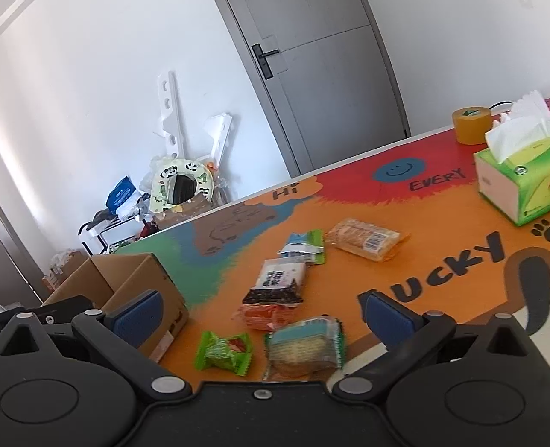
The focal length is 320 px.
need distance the cracker packet at column 305, row 348 to the green packet at column 224, row 350
Give it in inches. Answer: ~3 in
Which is closer: point column 446, row 97, the green tissue box at column 531, row 179? Answer: The green tissue box at column 531, row 179
I want to know how far the green packet at column 224, row 350 is from the camera. Give it in inches. Answer: ~11 in
I'm trying to figure out how much farther back the blue-green packet at column 303, row 245 is than point column 434, row 331. Any idea in inches? Answer: ~12 in
depth check: the orange biscuit packet at column 365, row 239 vs the cracker packet at column 305, row 348, which is farther Answer: The orange biscuit packet
Depth of the black-and-white packet at column 279, row 281 from the viewer in inches? Answer: ~13 in
Identify whichever of point column 50, row 188 and point column 478, row 162 lies farther from the camera. Answer: Point column 50, row 188
